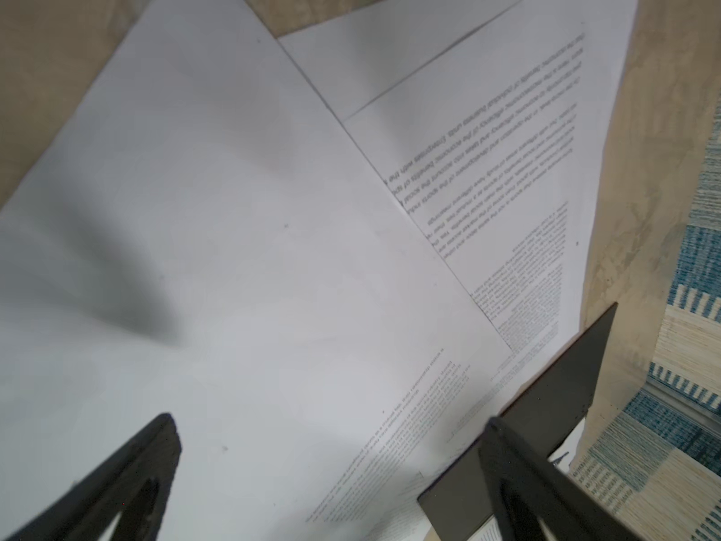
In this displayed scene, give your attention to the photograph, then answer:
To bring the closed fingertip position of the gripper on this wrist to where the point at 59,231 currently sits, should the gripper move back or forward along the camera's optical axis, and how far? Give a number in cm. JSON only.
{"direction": "back", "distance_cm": 1.9}

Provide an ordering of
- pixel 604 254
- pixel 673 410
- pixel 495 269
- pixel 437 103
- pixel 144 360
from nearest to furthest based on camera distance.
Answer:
pixel 144 360 → pixel 437 103 → pixel 495 269 → pixel 604 254 → pixel 673 410

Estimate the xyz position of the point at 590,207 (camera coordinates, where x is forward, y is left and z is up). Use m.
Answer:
(0.241, -0.172, 0.045)

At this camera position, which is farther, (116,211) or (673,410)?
(673,410)

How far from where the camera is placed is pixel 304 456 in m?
0.18

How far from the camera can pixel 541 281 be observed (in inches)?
9.84

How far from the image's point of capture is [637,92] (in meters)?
0.21

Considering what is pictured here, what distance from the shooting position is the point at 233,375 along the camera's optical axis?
0.12 m

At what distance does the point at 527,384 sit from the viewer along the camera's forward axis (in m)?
0.34

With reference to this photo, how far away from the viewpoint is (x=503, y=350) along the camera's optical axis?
0.869ft

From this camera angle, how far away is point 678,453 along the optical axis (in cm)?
75.6

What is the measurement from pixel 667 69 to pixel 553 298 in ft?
0.54

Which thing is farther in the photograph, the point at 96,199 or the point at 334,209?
the point at 334,209

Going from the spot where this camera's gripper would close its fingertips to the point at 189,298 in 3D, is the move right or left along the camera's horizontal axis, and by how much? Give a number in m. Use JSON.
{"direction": "left", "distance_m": 0.052}

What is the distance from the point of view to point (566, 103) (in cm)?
17.2

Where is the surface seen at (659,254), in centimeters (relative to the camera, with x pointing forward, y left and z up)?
(39.7, -36.2, 1.8)

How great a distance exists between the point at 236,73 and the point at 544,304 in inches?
11.01

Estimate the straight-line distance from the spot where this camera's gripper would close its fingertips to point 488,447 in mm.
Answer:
47

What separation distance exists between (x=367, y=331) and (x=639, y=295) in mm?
447

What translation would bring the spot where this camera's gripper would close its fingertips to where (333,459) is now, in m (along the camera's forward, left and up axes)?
(0.098, 0.010, -0.063)

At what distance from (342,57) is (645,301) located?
1.819 feet

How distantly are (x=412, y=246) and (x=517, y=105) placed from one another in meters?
0.08

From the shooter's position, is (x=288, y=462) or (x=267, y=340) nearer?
(x=267, y=340)

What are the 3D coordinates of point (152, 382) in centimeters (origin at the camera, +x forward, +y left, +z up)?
(10.7, 7.8, -3.9)

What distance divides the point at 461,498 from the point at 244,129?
44.4cm

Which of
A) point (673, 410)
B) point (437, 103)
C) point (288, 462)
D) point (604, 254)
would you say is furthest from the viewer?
point (673, 410)

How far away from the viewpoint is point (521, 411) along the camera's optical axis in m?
0.36
